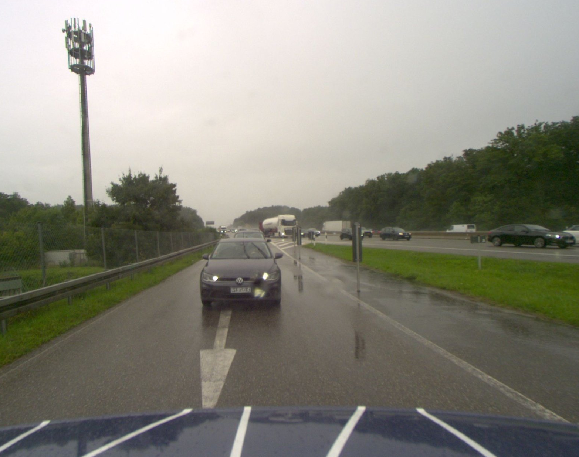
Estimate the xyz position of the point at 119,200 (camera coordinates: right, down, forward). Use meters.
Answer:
(-12.89, -2.11, 23.90)

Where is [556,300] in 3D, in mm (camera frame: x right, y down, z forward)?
(5638, 1562, 8016)

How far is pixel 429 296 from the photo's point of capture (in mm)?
8880

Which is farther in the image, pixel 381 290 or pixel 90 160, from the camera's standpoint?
pixel 90 160

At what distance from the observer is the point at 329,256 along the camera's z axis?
20.3 m

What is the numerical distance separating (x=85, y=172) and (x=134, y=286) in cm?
6126

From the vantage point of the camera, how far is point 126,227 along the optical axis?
2252cm

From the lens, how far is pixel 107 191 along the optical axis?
80.6 feet

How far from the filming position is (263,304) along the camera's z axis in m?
6.88

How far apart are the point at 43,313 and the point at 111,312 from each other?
6.31 feet

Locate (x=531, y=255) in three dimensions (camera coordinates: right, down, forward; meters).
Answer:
(10.43, 1.21, 16.28)

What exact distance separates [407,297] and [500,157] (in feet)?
297

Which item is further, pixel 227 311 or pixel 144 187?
pixel 144 187

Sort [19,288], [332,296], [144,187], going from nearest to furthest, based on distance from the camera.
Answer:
1. [332,296]
2. [144,187]
3. [19,288]

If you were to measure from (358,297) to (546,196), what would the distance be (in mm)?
94515

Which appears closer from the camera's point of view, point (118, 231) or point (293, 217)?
point (118, 231)

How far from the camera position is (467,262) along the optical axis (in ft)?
45.7

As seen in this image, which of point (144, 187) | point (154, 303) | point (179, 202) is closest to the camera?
point (154, 303)

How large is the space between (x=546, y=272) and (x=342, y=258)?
876 cm

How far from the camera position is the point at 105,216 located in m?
22.8

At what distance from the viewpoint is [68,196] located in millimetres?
67503

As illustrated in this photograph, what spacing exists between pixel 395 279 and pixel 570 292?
4.14m

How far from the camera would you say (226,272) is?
660 cm
